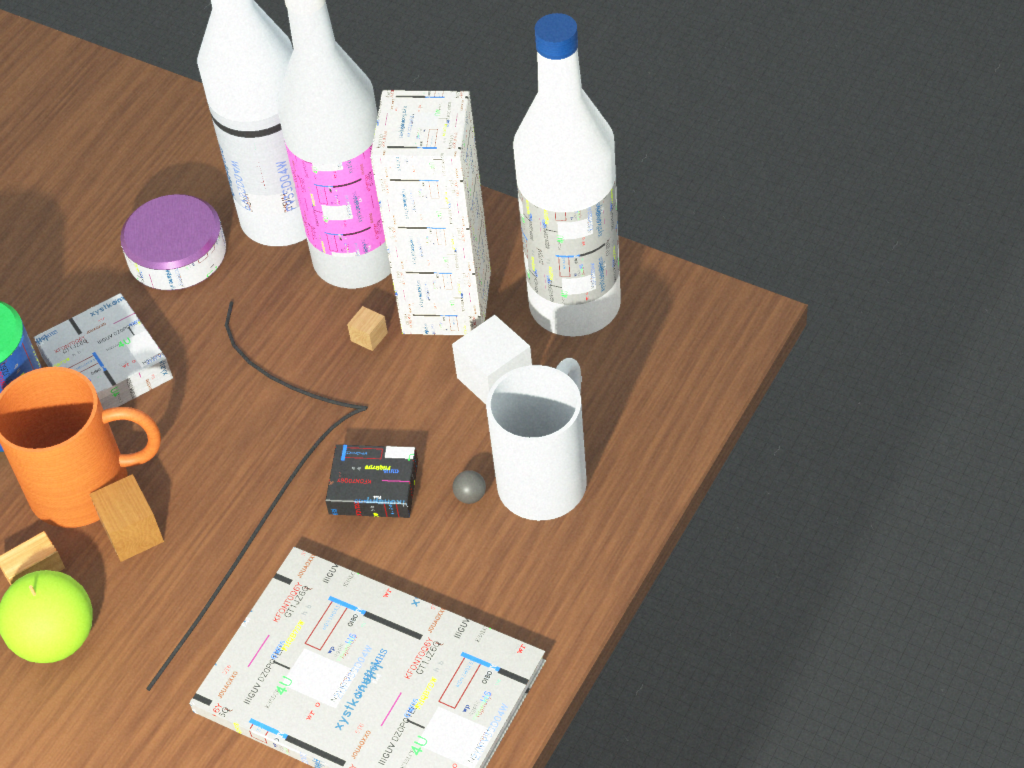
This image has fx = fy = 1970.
(1) Tell me how far into the scene the box @ (x=432, y=210) sits, measured from the camera. (in centimetres) Round it.
Solution: 150cm.
(2) Tell me how far into the scene the block @ (x=367, y=328) sits, measured from the camera. (in centimetres) Round it.
Solution: 160cm.
(3) Tell me how far into the scene the mug @ (x=74, y=462) sits, measured from the camera. (in centimetres) Round it.
Solution: 147cm.
(4) Tell me how far into the scene the spot at pixel (x=251, y=354) sits, measured from the camera. (in centimetres) Round it.
Solution: 162cm.
